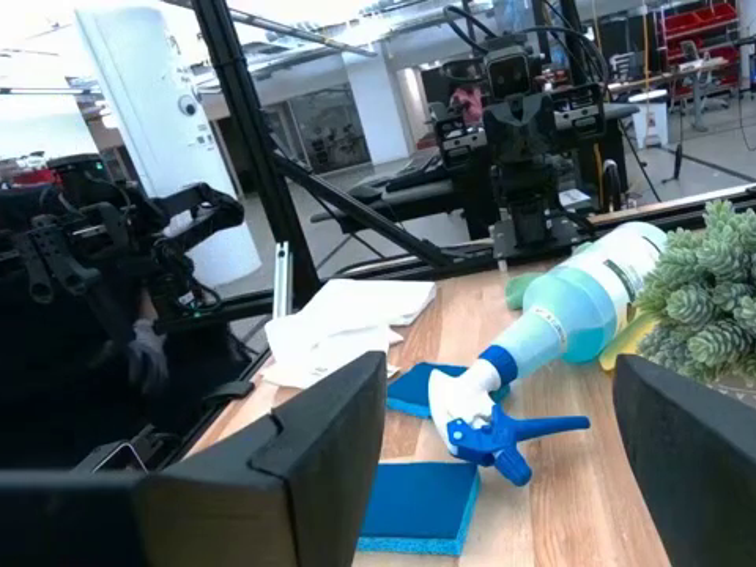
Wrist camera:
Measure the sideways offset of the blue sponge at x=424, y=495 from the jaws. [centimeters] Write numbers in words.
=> Left: three centimetres
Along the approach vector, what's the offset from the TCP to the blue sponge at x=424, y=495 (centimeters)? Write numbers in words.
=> Seventeen centimetres
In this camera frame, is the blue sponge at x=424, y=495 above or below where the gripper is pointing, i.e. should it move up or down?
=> Down
